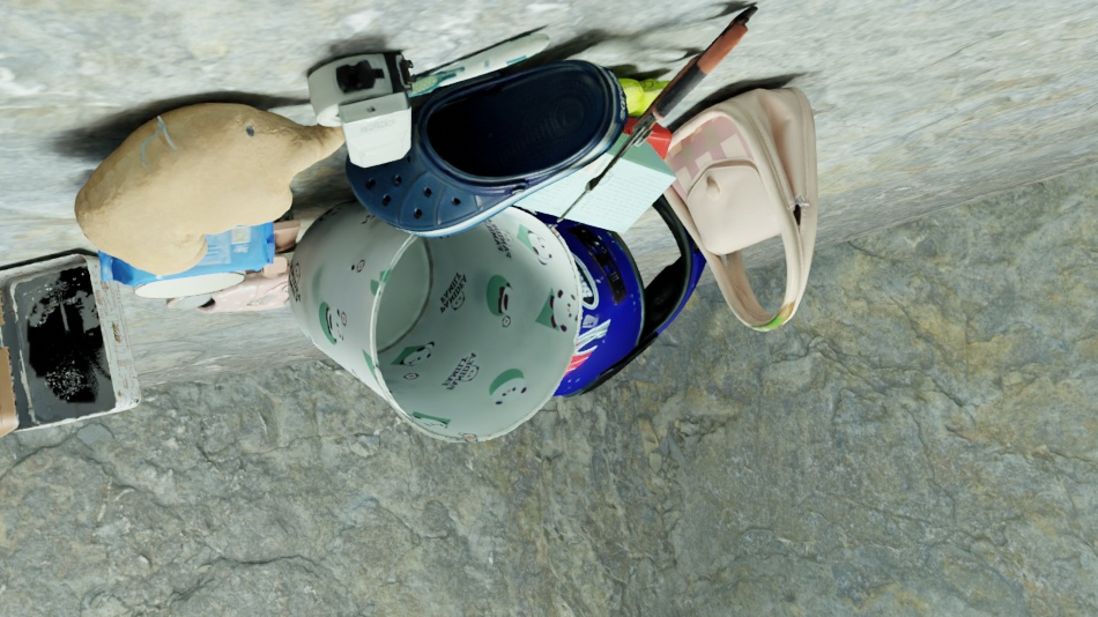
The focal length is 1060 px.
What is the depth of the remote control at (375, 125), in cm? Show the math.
Edges: (340, 126), (411, 111)
True size across the line of sight ≈ 5.2 cm
Size in the image = √((411 - 340)² + (126 - 111)²) = 73 px
Depth = focal length × true size / size in the image = 1060 × 5.2 / 73 = 75.5 cm
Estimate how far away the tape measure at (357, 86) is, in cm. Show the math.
Edges: (309, 99), (409, 67)
True size across the line of sight ≈ 7.4 cm
Size in the image = √((409 - 309)² + (99 - 67)²) = 105 px
Depth = focal length × true size / size in the image = 1060 × 7.4 / 105 = 74.7 cm
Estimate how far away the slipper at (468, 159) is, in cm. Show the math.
Edges: (363, 207), (611, 75)
True size across the line of sight ≈ 22.2 cm
Size in the image = √((611 - 363)² + (207 - 75)²) = 281 px
Depth = focal length × true size / size in the image = 1060 × 22.2 / 281 = 83.7 cm
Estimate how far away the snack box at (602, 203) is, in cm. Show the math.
Edges: (543, 213), (651, 142)
True size across the line of sight ≈ 11.3 cm
Size in the image = √((651 - 543)² + (213 - 142)²) = 129 px
Depth = focal length × true size / size in the image = 1060 × 11.3 / 129 = 92.9 cm
